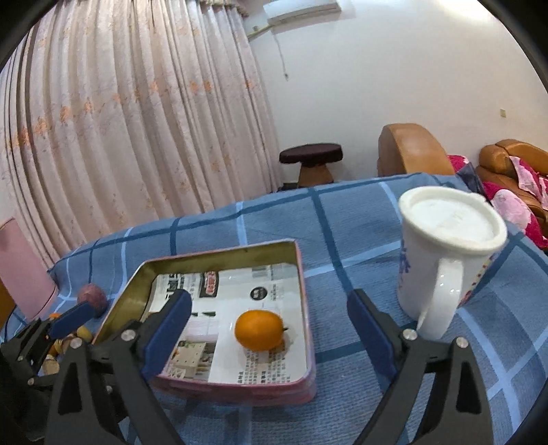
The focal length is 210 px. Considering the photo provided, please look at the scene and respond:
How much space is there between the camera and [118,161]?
93.7 centimetres

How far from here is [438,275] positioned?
95mm

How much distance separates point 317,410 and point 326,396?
13mm

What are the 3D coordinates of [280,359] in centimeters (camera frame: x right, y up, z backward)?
(1.0, -10.2, -14.9)

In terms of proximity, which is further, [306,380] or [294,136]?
[294,136]

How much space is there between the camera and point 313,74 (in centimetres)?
175.0

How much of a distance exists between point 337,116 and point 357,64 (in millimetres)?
678

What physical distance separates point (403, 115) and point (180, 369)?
8.168 feet

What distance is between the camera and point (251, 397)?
0.101m

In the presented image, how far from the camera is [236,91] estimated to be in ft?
5.564

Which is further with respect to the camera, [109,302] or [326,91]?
[326,91]

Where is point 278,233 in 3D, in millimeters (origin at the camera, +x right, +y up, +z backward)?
(14, 0, -262)

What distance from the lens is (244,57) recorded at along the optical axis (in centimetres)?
163.6

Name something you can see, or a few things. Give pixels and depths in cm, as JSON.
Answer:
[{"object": "white glazed mug", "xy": [442, 260], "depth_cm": 9.6}, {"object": "blue checked woven cloth", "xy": [343, 219], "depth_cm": 25.1}]

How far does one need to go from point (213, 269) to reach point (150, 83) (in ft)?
4.479

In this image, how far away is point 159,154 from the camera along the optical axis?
1174 millimetres

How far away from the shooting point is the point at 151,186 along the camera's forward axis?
1160 millimetres

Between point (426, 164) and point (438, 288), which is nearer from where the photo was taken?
point (438, 288)
